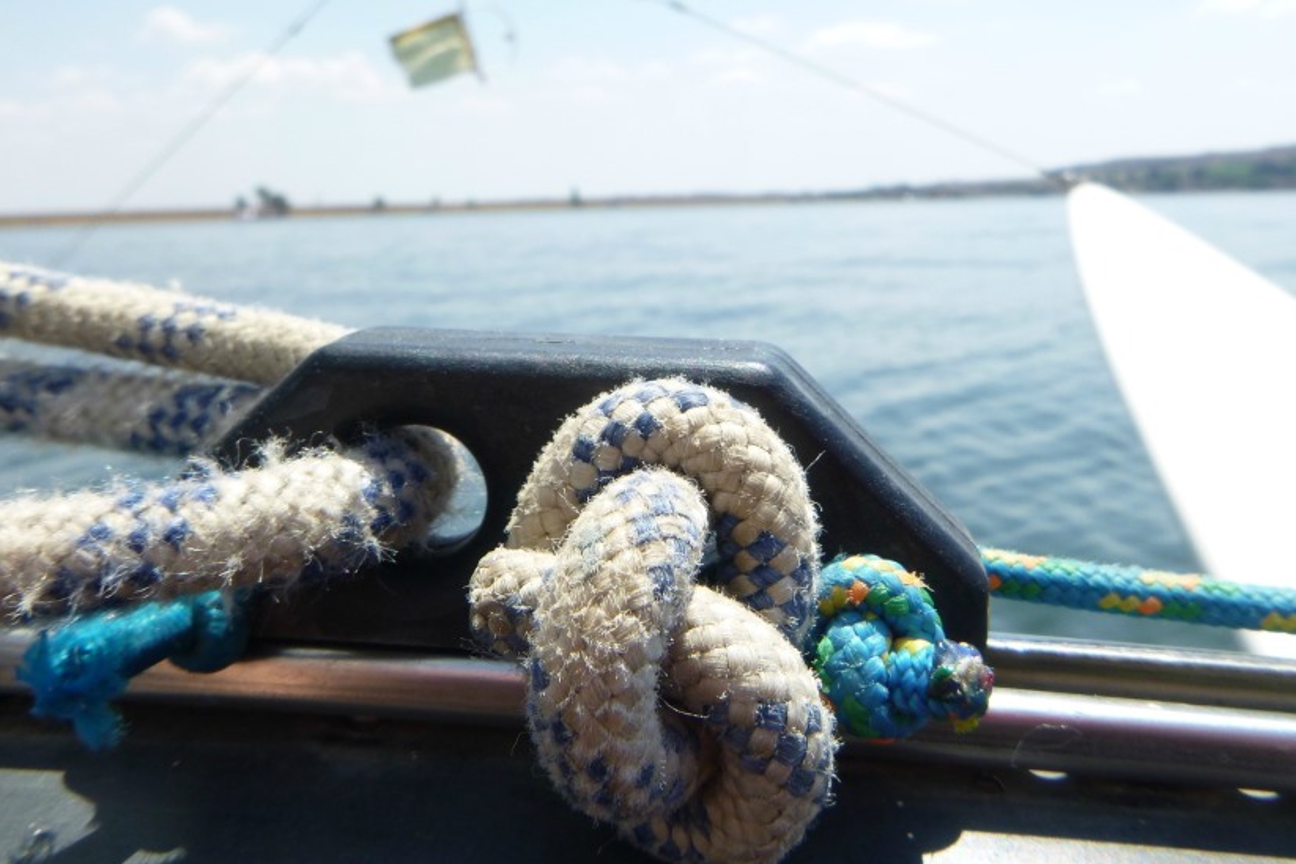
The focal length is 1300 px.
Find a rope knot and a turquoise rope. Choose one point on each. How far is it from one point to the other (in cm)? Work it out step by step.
Rope knot: at (659, 636), depth ≈ 12.4 cm
Turquoise rope: at (125, 653), depth ≈ 14.2 cm
Offset in the image plane ≈ 5.9 cm
Depth offset = 14.2 − 12.4 = 1.8 cm
Straight-line distance = √(offset in the image plane² + depth offset²) = √(5.9² + 1.8²) = 6.2 cm
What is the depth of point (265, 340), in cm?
20.6
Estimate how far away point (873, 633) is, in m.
0.15
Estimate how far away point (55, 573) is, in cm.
14.2
